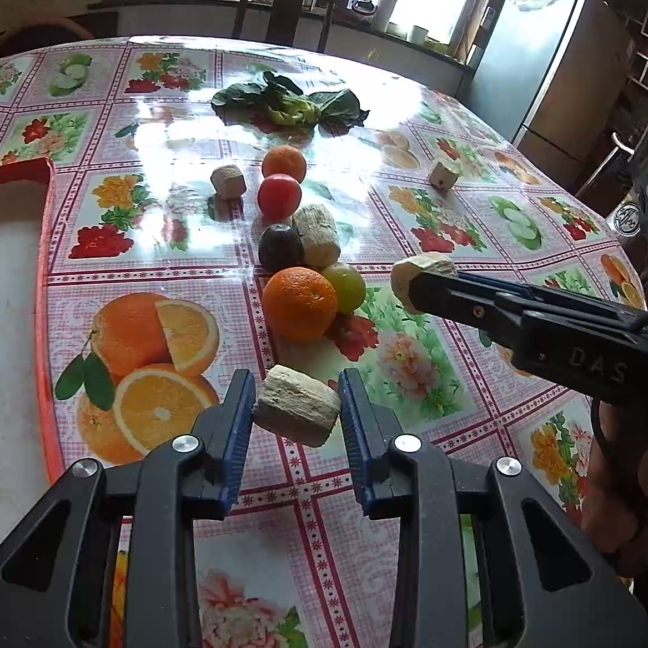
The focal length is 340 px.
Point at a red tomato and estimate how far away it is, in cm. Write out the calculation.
Position in the image: (278, 197)
Edge pixels: (271, 175), (287, 218)
Size in pixels = sqrt((287 - 271)^2 + (218 - 175)^2) = 46 px
True size: about 3.1 cm
Distance = focal length * true size / size in pixels = 340 * 3.1 / 46 = 22.9 cm
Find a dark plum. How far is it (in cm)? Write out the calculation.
Position in the image: (280, 247)
Edge pixels: (257, 253), (301, 242)
Size in pixels = sqrt((301 - 257)^2 + (253 - 242)^2) = 45 px
True size: about 2.6 cm
Distance = focal length * true size / size in pixels = 340 * 2.6 / 45 = 19.6 cm
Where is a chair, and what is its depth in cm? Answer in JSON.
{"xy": [281, 9], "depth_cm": 105.6}
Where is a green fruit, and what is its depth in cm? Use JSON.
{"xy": [347, 287], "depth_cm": 18.3}
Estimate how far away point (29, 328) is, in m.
0.137
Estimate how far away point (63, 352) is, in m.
0.138
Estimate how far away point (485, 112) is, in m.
1.340
